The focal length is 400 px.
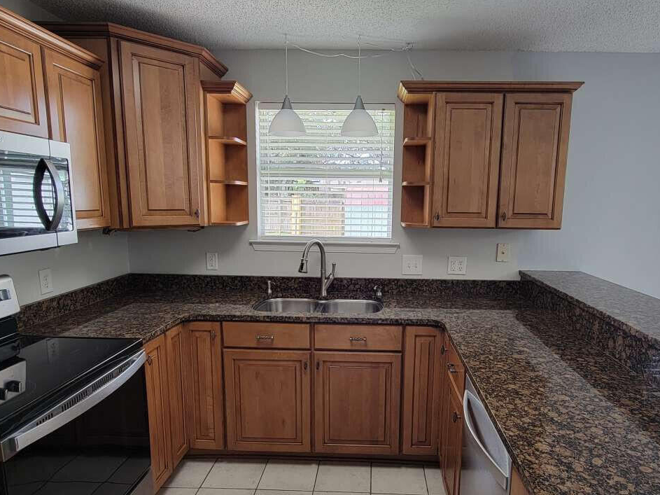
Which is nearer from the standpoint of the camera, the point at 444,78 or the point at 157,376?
the point at 157,376

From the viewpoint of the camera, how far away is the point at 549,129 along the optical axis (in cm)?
211

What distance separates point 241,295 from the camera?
8.55 ft

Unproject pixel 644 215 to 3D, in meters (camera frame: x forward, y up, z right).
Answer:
(2.39, 0.20, 2.00)

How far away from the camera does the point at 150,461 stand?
1798 millimetres

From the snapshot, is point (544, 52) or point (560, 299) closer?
point (560, 299)

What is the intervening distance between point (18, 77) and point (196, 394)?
5.27 ft

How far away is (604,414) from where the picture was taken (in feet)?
3.42

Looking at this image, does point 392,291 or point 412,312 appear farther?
point 392,291

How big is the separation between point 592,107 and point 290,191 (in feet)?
6.40

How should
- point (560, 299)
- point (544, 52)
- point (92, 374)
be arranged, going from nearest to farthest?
point (92, 374) → point (560, 299) → point (544, 52)

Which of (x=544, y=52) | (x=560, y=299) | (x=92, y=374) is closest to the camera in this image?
(x=92, y=374)

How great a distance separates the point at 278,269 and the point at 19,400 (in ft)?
5.30

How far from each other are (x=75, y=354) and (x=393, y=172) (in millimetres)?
1905

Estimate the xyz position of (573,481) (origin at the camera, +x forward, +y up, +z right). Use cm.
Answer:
(78, -49, 51)

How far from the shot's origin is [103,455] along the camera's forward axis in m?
1.51

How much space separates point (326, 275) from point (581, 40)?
79.1 inches

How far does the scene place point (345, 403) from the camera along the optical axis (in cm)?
215

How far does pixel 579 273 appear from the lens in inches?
95.0

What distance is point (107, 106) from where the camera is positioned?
6.80 feet

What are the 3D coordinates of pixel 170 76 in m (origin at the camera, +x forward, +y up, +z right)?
(2.21, 0.88, -0.81)

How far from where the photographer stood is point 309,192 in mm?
2654

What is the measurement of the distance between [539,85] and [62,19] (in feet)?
8.29
